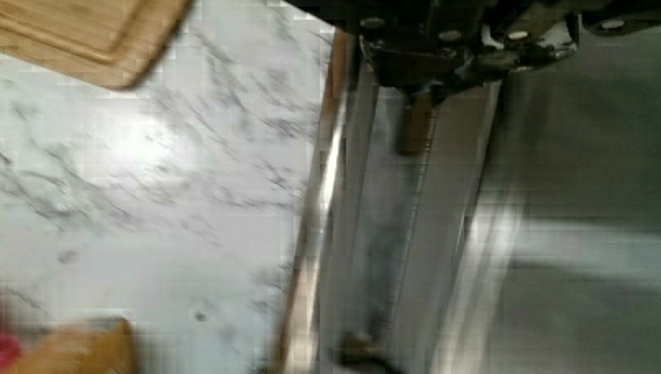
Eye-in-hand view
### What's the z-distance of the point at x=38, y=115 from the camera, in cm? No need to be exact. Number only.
36

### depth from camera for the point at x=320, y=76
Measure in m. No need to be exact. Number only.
0.38

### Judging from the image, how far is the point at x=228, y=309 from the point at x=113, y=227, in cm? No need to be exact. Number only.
10

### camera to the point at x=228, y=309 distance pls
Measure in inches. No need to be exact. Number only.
15

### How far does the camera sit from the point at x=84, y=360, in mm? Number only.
306

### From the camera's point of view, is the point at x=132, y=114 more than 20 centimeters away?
yes

